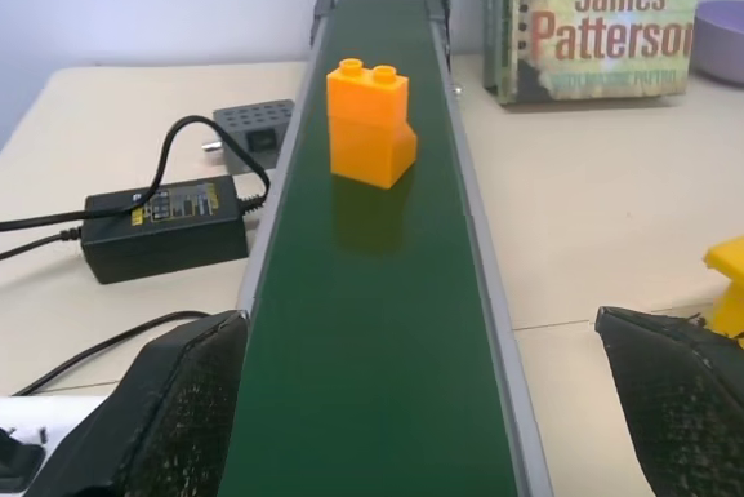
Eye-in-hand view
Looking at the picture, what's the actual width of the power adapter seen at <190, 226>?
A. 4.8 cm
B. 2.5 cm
A.
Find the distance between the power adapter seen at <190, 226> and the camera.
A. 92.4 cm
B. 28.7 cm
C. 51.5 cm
B.
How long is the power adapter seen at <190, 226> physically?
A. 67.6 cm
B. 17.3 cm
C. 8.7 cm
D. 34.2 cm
C.
